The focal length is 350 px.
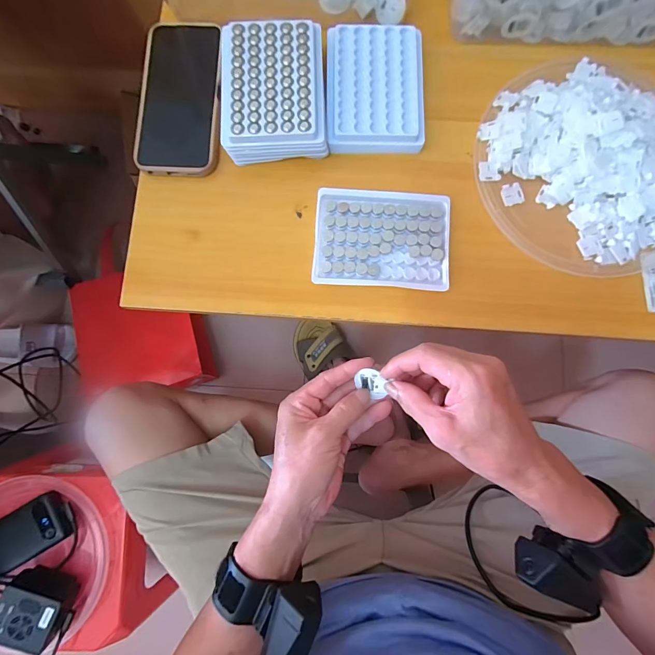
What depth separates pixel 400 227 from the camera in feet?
1.123

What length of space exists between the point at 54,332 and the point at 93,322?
13.2 cm

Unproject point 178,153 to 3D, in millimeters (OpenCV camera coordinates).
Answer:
(-146, -171, 348)

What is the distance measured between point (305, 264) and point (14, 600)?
55.5cm

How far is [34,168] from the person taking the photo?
0.693 metres

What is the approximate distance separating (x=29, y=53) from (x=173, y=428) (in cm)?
74.6

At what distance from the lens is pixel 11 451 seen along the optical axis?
25.19 inches

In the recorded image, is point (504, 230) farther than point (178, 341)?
No

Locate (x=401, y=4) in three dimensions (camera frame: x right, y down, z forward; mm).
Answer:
(73, -319, 350)

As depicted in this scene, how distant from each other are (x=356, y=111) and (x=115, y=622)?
71.4 cm

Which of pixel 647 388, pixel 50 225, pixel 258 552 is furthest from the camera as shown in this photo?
pixel 50 225

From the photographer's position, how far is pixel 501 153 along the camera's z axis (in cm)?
34.6

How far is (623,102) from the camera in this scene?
331mm

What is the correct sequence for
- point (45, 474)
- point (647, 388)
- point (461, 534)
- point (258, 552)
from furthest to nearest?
point (45, 474) → point (647, 388) → point (461, 534) → point (258, 552)

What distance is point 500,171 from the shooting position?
0.347 meters

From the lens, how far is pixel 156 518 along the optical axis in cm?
42.1

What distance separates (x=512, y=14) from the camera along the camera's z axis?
1.101ft

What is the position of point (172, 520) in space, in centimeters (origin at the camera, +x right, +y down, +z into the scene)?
(-18.3, 22.8, 41.9)

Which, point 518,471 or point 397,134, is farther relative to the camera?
point 397,134

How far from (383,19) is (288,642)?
1.816ft

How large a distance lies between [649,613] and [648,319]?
240 millimetres

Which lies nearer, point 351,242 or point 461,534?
point 351,242

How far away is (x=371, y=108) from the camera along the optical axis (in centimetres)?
33.9
